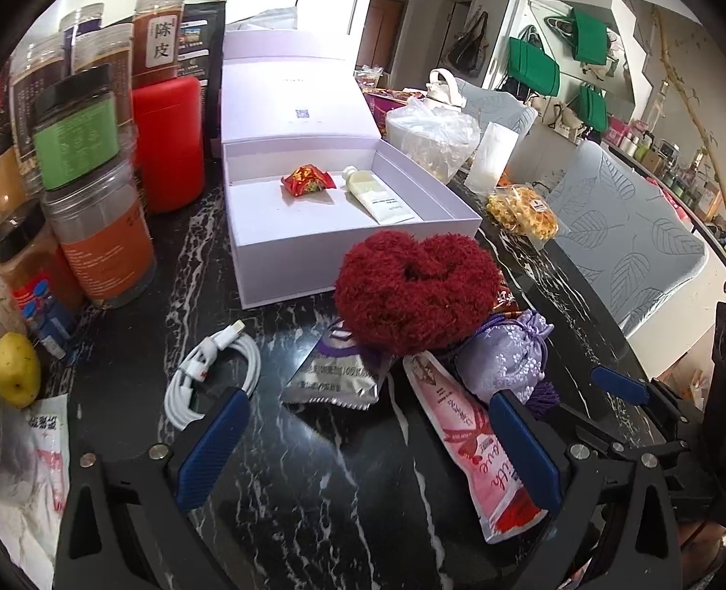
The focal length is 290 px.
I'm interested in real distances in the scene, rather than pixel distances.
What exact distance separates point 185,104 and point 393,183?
283 mm

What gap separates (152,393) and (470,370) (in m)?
0.22

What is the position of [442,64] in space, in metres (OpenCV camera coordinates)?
(0.809, -2.403, 2.237)

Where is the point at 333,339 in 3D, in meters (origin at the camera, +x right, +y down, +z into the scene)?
(-0.017, 0.026, 0.169)

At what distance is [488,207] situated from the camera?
407 mm

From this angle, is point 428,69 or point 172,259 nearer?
point 172,259

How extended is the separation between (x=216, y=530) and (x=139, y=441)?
0.07 m

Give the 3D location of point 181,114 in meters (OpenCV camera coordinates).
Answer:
(-0.187, -0.187, 0.212)

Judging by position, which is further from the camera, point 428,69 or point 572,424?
point 428,69

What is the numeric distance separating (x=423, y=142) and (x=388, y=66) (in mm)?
3796

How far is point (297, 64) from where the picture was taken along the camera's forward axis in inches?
14.54

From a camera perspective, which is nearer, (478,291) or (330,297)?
(478,291)

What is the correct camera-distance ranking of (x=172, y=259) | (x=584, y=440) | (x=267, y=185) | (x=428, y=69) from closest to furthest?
(x=584, y=440)
(x=172, y=259)
(x=267, y=185)
(x=428, y=69)

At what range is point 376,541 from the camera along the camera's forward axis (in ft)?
0.38

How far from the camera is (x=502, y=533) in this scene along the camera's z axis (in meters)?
0.12

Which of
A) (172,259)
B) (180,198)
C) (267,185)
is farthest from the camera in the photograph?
(267,185)

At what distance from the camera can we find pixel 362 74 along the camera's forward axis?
69.3 centimetres

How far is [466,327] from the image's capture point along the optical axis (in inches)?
5.77

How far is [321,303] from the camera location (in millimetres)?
228

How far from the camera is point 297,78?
1.179 feet

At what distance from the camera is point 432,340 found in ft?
0.45

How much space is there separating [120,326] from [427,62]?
11.582 ft

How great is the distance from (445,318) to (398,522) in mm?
118
